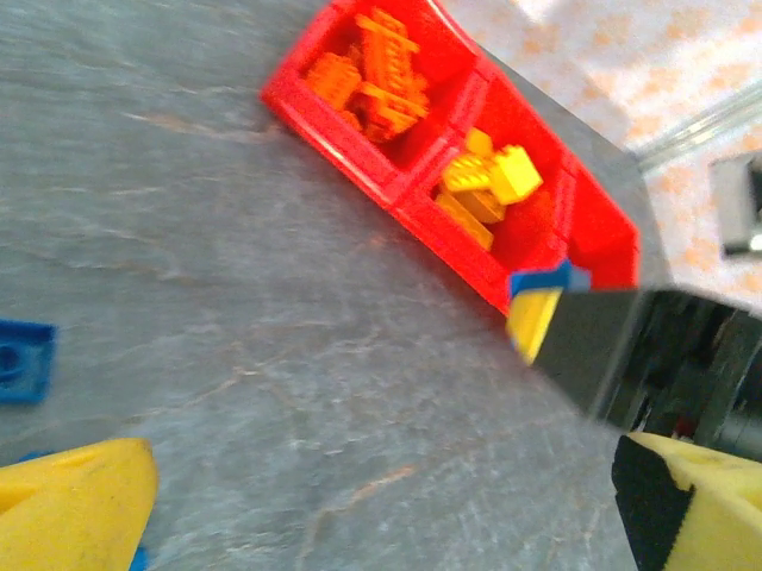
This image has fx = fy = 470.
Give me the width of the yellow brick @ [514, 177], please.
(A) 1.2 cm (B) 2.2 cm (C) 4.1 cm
C

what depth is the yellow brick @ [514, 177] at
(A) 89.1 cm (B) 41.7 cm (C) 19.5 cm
B

